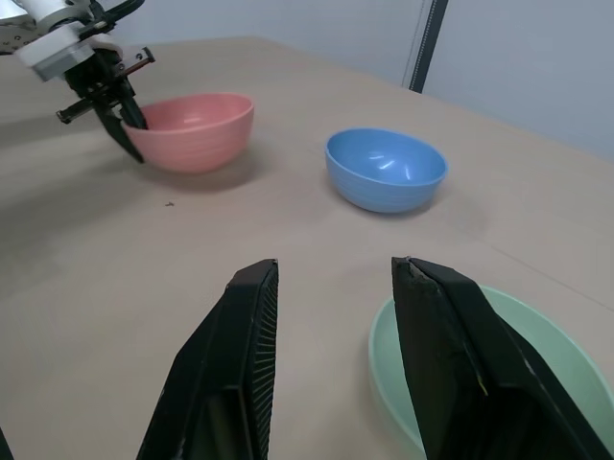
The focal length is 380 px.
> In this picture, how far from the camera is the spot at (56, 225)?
The distance from the camera to the spot at (56, 225) comes out to 0.328 m.
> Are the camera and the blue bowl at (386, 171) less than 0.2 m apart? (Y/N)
N
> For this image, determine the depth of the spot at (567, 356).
From the look of it, the spot at (567, 356) is 0.231 m from the camera.
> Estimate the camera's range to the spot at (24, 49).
Seen from the camera, the spot at (24, 49) lies at a depth of 0.296 m.
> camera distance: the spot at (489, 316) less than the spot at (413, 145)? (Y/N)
Y
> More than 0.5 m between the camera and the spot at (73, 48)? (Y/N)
N
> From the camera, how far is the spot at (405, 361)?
The z-distance from the camera to the spot at (405, 361) is 0.090 m.
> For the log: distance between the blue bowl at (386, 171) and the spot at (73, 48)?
The vector from the blue bowl at (386, 171) to the spot at (73, 48) has a length of 0.331 m.
